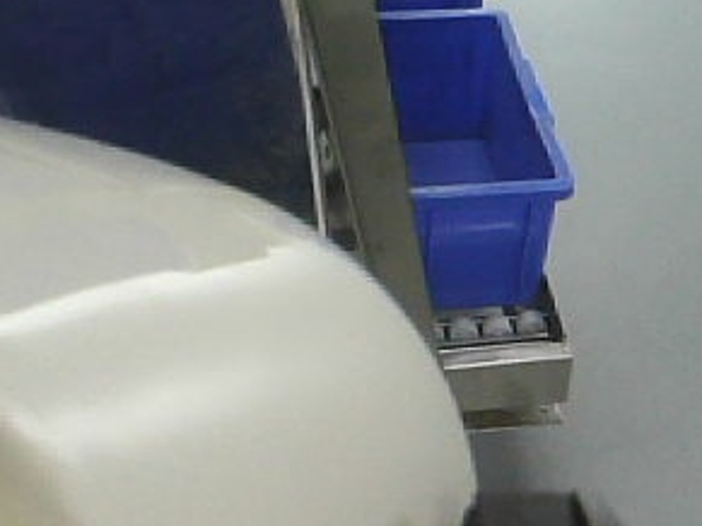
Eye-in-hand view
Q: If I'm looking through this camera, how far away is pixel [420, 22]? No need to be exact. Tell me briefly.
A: It's roughly 138 cm from the lens.
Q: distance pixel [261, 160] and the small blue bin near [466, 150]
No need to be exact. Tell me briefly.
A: Looks like 92 cm.
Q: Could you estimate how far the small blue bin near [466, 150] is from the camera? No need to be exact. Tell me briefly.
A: Maybe 145 cm.
